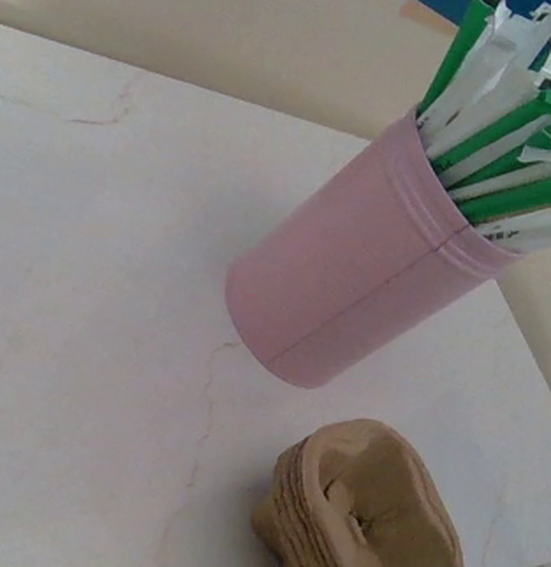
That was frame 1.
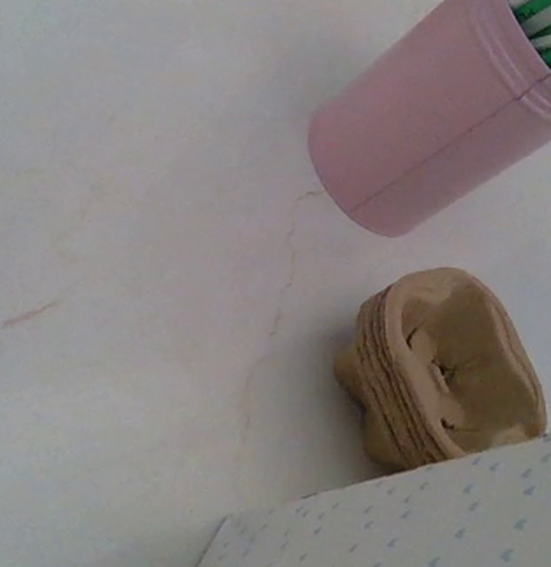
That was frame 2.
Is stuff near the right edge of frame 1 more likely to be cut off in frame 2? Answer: yes
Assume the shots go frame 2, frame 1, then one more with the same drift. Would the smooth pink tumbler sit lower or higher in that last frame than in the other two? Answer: lower
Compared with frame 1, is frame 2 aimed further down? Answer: yes
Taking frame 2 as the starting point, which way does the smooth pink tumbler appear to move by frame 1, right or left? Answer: left
